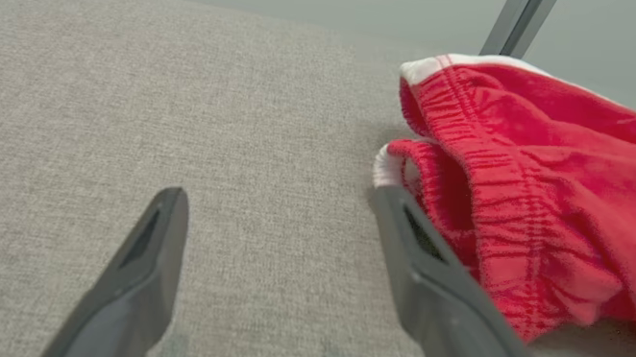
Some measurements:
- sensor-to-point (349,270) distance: 0.173 metres
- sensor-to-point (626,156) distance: 0.162 metres
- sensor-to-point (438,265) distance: 0.081 metres
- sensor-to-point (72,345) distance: 0.067 metres
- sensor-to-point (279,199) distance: 0.190 metres
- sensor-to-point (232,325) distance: 0.147 metres
